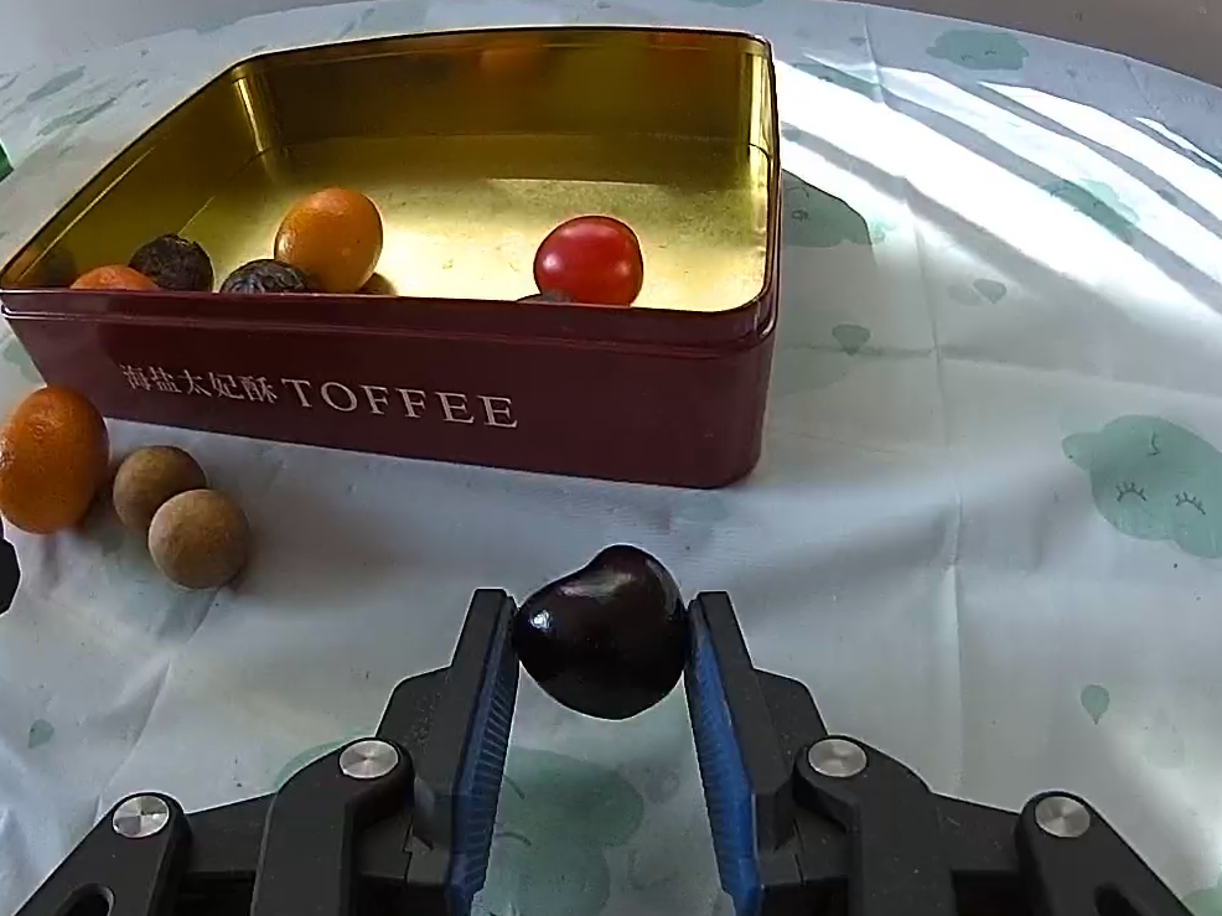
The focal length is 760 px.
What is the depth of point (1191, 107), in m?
0.338
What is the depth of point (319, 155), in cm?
31.7
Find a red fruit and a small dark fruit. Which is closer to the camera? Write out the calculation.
Red fruit: at (591, 257), depth ≈ 20.5 cm
Small dark fruit: at (605, 637), depth ≈ 11.0 cm
Compare the depths: 11.0 < 20.5
Answer: small dark fruit
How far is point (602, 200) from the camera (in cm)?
26.9
